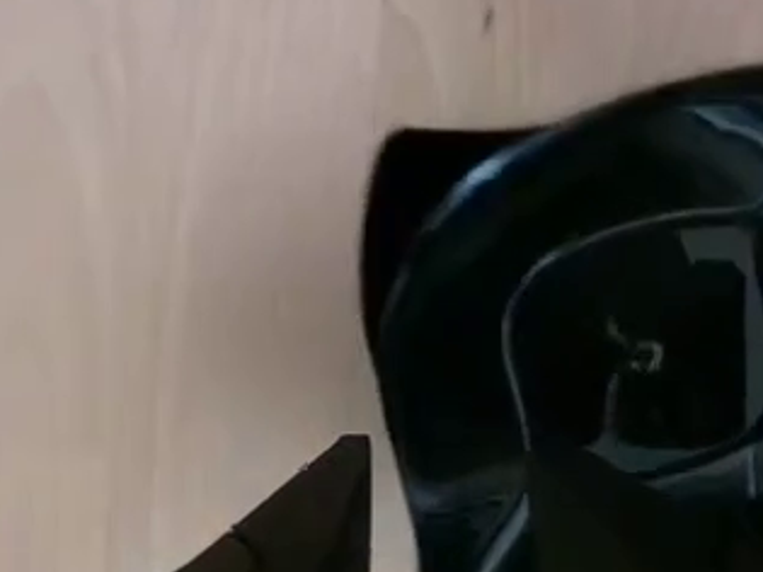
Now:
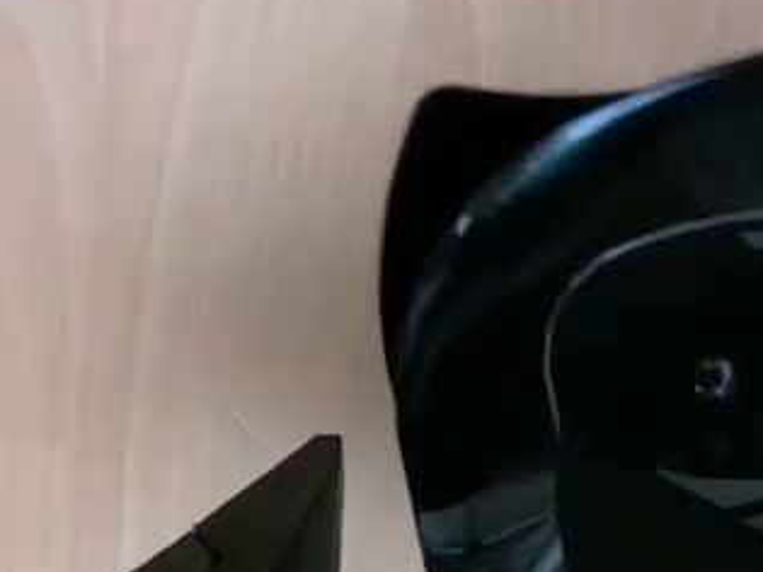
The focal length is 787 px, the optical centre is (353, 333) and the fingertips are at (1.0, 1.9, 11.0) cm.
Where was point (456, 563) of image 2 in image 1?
[434, 522]
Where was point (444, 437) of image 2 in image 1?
[424, 423]
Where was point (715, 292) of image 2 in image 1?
[641, 283]
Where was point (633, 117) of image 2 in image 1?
[559, 144]
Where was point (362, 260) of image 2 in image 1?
[346, 281]
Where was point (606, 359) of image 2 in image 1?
[545, 345]
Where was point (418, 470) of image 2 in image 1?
[397, 445]
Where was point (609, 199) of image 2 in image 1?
[544, 211]
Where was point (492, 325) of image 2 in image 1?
[450, 322]
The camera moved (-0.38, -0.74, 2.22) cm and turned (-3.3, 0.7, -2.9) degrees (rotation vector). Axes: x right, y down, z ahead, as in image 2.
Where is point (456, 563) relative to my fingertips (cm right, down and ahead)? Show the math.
Same point in image 1: (434, 522)
Lens distortion: small
Without the rotation = (434, 522) rotated by (3.3, -0.7, 2.9) degrees = (415, 478)
Disparity in y = 478 - 563 = -85 px
Pixels from centre = 478 - 333 = 145 px
Depth = (focal length * move down - pixels from centre * move ahead) / disparity = (787 * (-0.74) - 145 * 2.22) / (-85) = (-582.38 - 321.9) / (-85) = -904.28 / (-85) = 10.6 cm
Right of the camera = (x - centre x) * depth / focal length = (456 - 353) * 10.6 / 787 = 1.4 cm
Down from the camera = (y - centre y) * depth / focal length = (563 - 333) * 10.6 / 787 = 3.1 cm
From the fingertips = (right, down, depth) - fingertips = (1.4, 3.1, 10.6) - (1.0, 1.9, 11.0) = (0.4, 1.2, -0.4) cm
Between the fingers? maybe
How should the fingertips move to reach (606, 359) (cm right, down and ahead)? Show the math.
Same point in image 1: (545, 345)
Lens distortion: small
Without the rotation = (545, 345) rotated by (3.3, -0.7, 2.9) degrees = (535, 309)
Disparity in x = 535 - 606 = -71 px
Pixels from centre = 535 - 353 = 182 px
Depth = (focal length * move right - pixels from centre * move ahead) / disparity = (787 * (-0.38) - 182 * 2.22) / (-71) = (-299.06 - 404.04) / (-71) = -703.1 / (-71) = 9.9 cm
Right of the camera = (x - centre x) * depth / focal length = (606 - 353) * 9.9 / 787 = 3.2 cm
Down from the camera = (y - centre y) * depth / focal length = (359 - 333) * 9.9 / 787 = 0.3 cm
From the fingertips = (right, down, depth) - fingertips = (3.2, 0.3, 9.9) - (1.0, 1.9, 11.0) = (2.2, -1.6, -1.1) cm
Between the fingers? no
